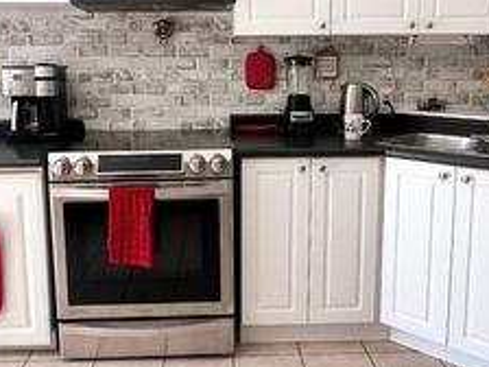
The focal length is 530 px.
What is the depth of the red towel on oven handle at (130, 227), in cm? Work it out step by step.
Endpoints: (130, 185), (130, 267)
Physical span ~ 34.9 cm
Span in pixels = 267 - 185 = 82 px
Depth = focal length * physical span / span in pixels = 530 * 34.9 / 82 = 225.6 cm
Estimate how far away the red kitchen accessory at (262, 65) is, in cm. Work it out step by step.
Endpoints: (260, 45), (260, 91)
Physical span ~ 24.5 cm
Span in pixels = 91 - 45 = 46 px
Depth = focal length * physical span / span in pixels = 530 * 24.5 / 46 = 282.3 cm
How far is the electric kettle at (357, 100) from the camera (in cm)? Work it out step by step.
Endpoints: (340, 100), (380, 100)
Physical span ~ 21.1 cm
Span in pixels = 380 - 340 = 40 px
Depth = focal length * physical span / span in pixels = 530 * 21.1 / 40 = 279.6 cm
